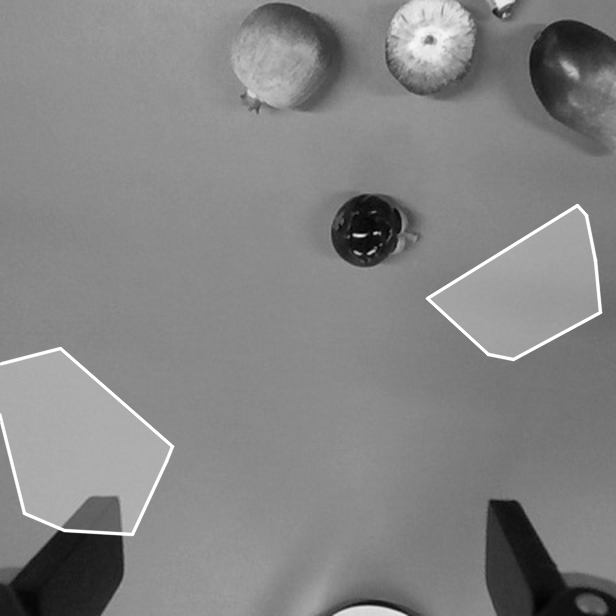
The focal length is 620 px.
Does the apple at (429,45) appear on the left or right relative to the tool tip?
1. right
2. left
1

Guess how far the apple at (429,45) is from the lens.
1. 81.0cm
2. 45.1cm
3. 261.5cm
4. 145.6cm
2

